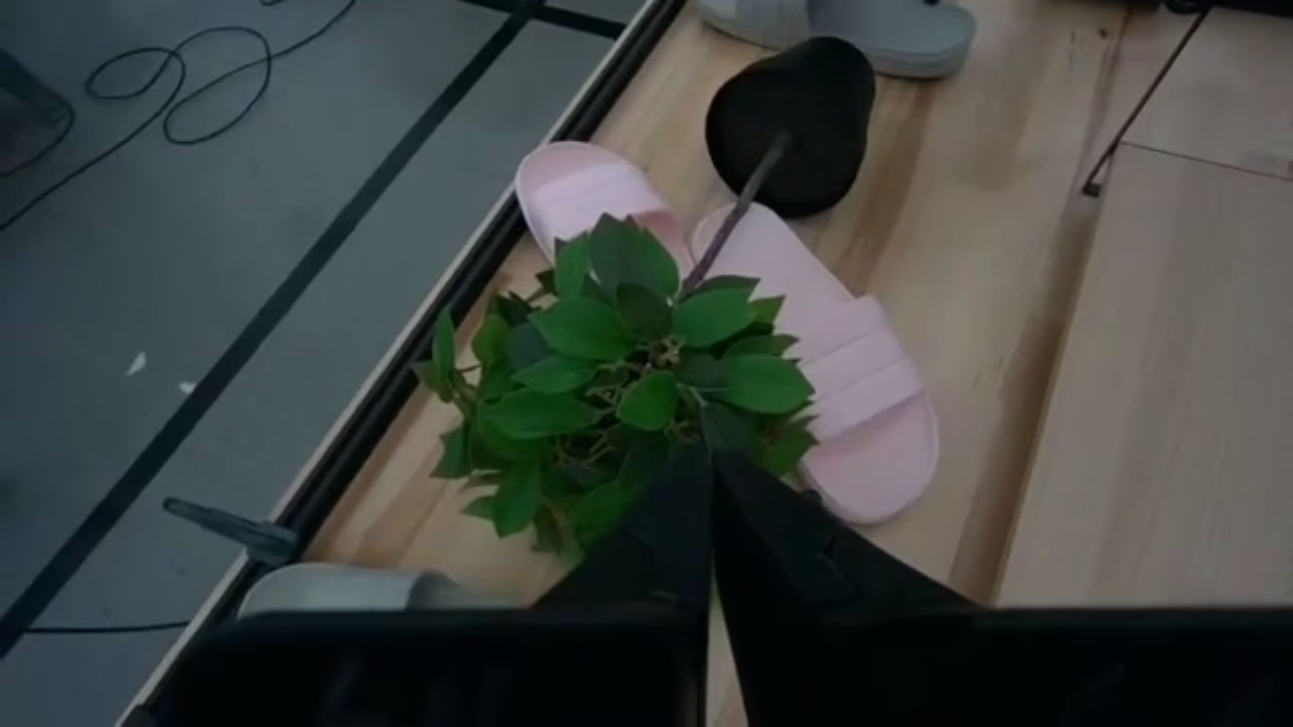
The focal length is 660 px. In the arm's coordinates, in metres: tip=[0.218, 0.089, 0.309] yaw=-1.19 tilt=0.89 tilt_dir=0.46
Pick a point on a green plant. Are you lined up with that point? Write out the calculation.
Green plant: pixel (631, 370)
Where the gripper would land, going straight down: (728, 681)
Error right in the image ~ -0.033 m
Error up in the image ~ 0.101 m
Image right, in the arm's axes = (cos(yaw), sin(yaw)) = (cos(-1.19), sin(-1.19)) = (0.372, -0.928)
Image up, in the arm's axes = (-sin(yaw), cos(yaw)) = (0.928, 0.372)
Move = error right * image right + error up * image up = -0.033 * (0.372, -0.928) + 0.101 * (0.928, 0.372) = (0.081, 0.068) m
New position = tip + move = (0.218, 0.089) + (0.081, 0.068) = (0.299, 0.157) m
Distance to move = sqrt(0.081**2 + 0.068**2) = 0.106 m
Lined up (within 0.02 m)? 0.106 >= 0.02, so no
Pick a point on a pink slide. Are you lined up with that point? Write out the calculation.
Pink slide: pixel (869, 467)
Where the gripper would land, going straight down: (728, 681)
Error right in the image ~ 0.094 m
Error up in the image ~ 0.115 m
Image right, in the arm's axes = (cos(yaw), sin(yaw)) = (cos(-1.19), sin(-1.19)) = (0.372, -0.928)
Image up, in the arm's axes = (-sin(yaw), cos(yaw)) = (0.928, 0.372)
Move = error right * image right + error up * image up = 0.094 * (0.372, -0.928) + 0.115 * (0.928, 0.372) = (0.142, -0.044) m
New position = tip + move = (0.218, 0.089) + (0.142, -0.044) = (0.360, 0.045) m
Distance to move = sqrt(0.142**2 + (-0.044)**2) = 0.149 m
Lined up (within 0.02 m)? 0.149 >= 0.02, so no
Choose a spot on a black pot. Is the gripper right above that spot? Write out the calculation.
Black pot: pixel (801, 91)
Where the gripper would land, going straight down: (728, 681)
Error right in the image ~ 0.073 m
Error up in the image ~ 0.355 m
Image right, in the arm's axes = (cos(yaw), sin(yaw)) = (cos(-1.19), sin(-1.19)) = (0.372, -0.928)
Image up, in the arm's axes = (-sin(yaw), cos(yaw)) = (0.928, 0.372)
Move = error right * image right + error up * image up = 0.073 * (0.372, -0.928) + 0.355 * (0.928, 0.372) = (0.357, 0.064) m
New position = tip + move = (0.218, 0.089) + (0.357, 0.064) = (0.575, 0.153) m
Distance to move = sqrt(0.357**2 + 0.064**2) = 0.363 m
Lined up (within 0.02 m)? 0.363 >= 0.02, so no
